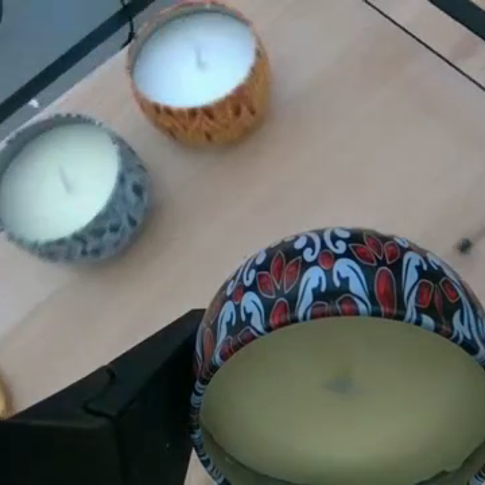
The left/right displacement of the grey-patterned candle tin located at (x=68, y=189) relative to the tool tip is ten centimetres left.
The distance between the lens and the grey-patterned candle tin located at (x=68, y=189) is eighteen centimetres.
